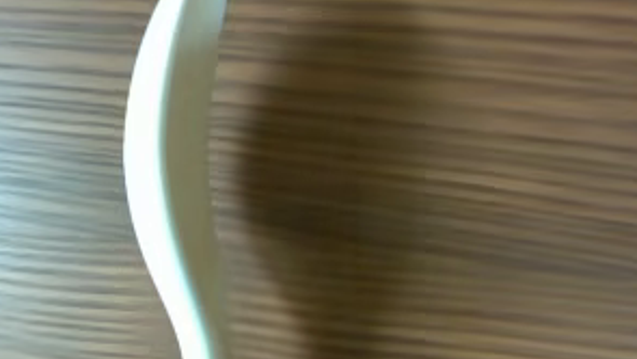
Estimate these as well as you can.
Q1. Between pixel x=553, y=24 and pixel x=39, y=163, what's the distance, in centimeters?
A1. 8.6 centimeters

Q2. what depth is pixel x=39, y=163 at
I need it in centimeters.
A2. 11.9 centimeters

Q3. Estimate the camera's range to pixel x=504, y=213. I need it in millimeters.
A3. 109 millimeters

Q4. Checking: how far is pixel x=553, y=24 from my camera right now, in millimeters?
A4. 111 millimeters

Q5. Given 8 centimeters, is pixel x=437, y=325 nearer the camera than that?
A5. no

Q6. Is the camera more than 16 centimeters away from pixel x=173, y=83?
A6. no

